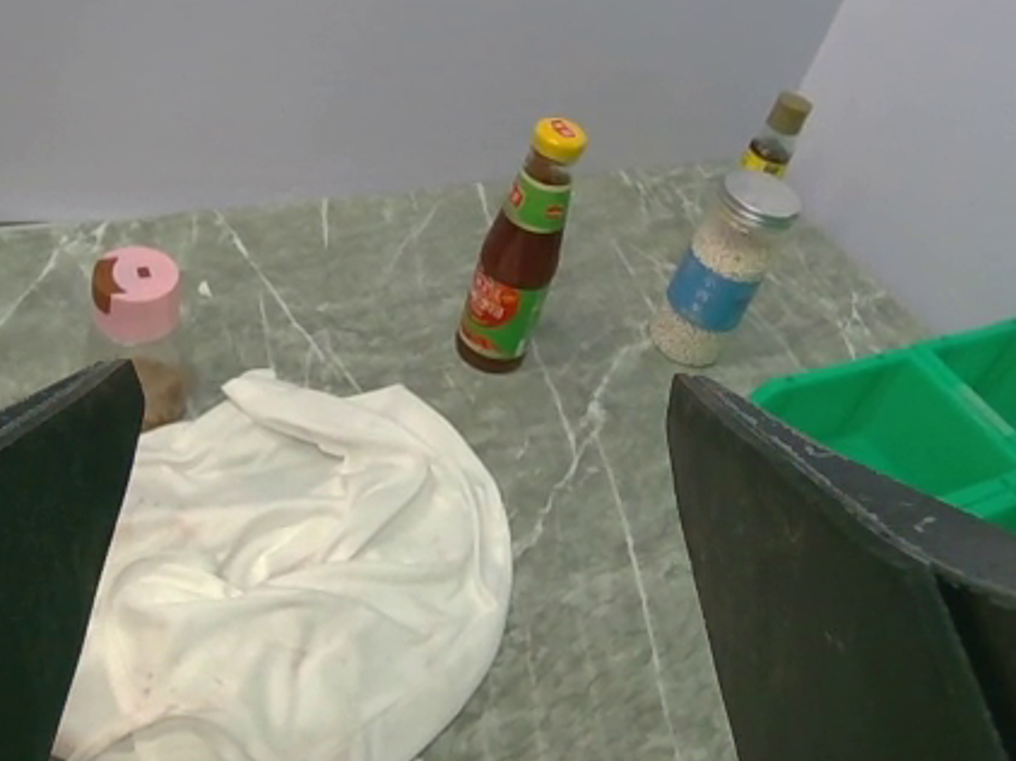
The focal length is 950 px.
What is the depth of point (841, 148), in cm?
93.0
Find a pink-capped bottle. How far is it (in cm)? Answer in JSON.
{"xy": [136, 282], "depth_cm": 52.1}
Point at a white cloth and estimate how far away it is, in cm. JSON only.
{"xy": [302, 598], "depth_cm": 48.2}
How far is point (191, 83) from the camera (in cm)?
68.5
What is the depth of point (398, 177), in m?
0.823
